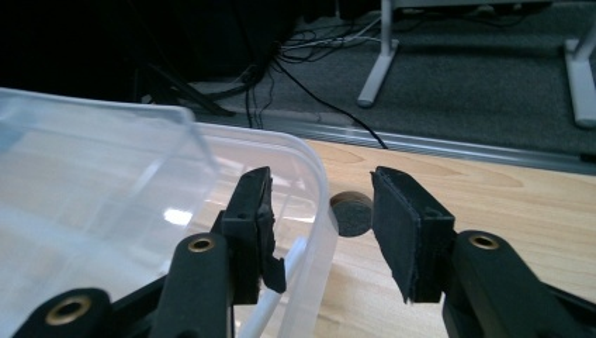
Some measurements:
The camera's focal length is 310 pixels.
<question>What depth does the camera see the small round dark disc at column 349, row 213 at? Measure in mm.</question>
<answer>292</answer>
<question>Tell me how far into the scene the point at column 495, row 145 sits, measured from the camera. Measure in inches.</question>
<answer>43.7</answer>
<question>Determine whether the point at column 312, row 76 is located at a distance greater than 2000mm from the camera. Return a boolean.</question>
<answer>false</answer>
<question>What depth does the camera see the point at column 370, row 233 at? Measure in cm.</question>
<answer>27.2</answer>
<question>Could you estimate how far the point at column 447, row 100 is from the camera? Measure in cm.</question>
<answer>129.9</answer>
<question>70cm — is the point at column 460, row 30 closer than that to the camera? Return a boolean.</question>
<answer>false</answer>
